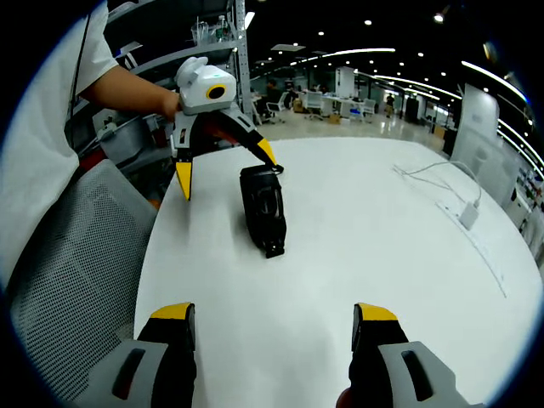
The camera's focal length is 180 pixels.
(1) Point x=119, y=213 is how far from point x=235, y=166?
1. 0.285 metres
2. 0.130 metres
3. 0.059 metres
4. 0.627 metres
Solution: 1
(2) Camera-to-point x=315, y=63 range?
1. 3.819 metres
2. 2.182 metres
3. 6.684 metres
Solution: 1
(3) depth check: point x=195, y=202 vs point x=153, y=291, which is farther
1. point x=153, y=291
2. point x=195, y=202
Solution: 2
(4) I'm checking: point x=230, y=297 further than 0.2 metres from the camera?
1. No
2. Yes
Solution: 1
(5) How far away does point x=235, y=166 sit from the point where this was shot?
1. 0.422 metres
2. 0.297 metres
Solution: 1
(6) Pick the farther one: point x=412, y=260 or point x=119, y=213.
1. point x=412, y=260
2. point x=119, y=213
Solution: 2
